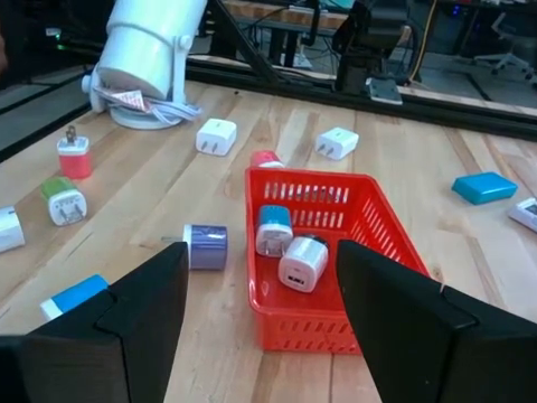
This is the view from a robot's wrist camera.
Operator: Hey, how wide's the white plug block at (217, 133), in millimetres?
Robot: About 44 millimetres, judging by the image.
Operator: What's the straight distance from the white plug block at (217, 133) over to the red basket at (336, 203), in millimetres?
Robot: They're about 176 millimetres apart.
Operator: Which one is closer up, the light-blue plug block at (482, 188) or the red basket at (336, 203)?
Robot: The red basket, by the look of it.
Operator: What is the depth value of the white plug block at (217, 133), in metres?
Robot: That's 0.437 metres.
